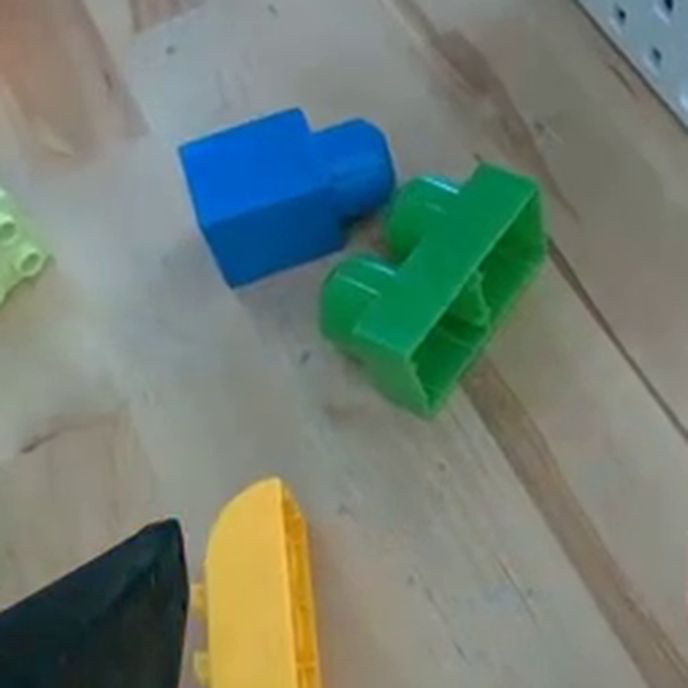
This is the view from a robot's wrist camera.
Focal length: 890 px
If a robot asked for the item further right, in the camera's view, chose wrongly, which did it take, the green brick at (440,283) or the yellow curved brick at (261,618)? the yellow curved brick
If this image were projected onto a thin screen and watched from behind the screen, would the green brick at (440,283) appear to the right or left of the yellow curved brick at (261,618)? left
